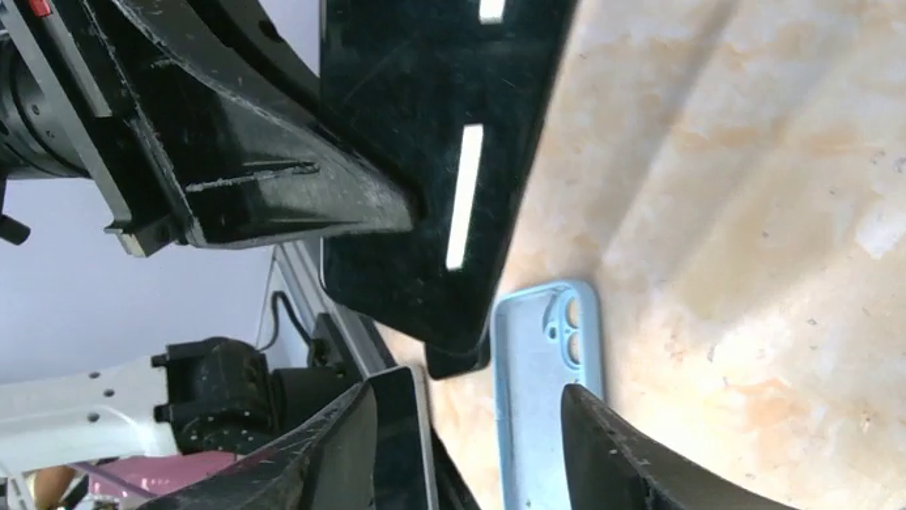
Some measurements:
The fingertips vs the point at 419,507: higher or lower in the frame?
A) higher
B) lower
A
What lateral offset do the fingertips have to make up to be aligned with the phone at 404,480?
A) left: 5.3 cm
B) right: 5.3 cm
A
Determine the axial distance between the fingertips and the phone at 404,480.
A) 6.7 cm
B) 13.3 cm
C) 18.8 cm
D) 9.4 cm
D
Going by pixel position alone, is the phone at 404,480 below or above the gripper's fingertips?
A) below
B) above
A
